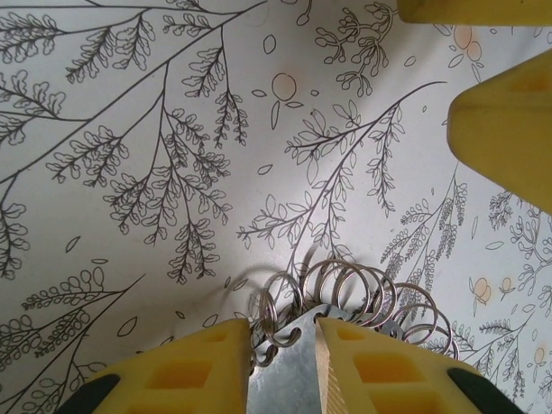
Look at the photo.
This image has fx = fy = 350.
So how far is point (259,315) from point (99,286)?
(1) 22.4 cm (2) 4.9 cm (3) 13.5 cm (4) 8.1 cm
2

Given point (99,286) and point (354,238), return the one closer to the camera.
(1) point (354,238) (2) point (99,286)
2

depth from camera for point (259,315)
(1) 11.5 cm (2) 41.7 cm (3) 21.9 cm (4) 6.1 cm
1

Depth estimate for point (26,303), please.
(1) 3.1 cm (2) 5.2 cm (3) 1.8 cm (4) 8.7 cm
4

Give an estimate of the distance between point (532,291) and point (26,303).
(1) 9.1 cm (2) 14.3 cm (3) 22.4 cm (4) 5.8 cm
3

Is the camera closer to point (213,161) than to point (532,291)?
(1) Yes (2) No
1

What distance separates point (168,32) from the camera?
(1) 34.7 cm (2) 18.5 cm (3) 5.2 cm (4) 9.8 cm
4

